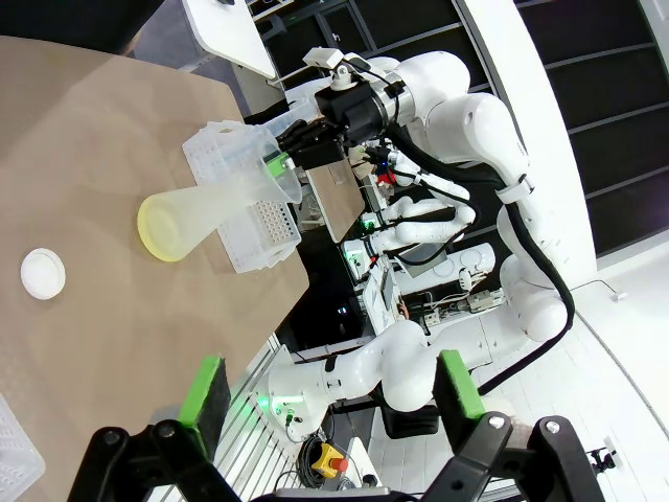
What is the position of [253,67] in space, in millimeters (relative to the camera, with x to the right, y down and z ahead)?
(-276, -658, 1177)

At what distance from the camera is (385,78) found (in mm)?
480

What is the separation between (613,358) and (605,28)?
12.479 feet

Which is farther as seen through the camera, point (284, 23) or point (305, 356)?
point (284, 23)

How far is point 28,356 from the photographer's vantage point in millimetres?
271

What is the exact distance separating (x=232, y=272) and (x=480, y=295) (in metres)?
4.347

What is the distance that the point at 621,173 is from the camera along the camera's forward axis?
3.595m

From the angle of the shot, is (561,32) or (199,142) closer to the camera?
(199,142)

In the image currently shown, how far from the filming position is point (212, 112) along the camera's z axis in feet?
2.629

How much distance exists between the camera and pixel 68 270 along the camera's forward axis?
0.351 meters

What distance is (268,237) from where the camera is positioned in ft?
2.837

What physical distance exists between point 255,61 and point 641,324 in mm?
3688

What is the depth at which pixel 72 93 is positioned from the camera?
0.405 meters

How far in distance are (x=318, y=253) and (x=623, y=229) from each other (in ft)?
13.578

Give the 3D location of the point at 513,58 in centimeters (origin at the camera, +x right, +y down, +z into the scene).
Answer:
(203.7, -225.9, 352.7)

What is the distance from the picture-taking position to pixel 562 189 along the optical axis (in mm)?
3807

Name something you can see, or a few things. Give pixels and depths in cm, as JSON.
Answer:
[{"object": "flask", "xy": [193, 214], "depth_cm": 48.0}]

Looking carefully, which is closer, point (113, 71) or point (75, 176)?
point (75, 176)
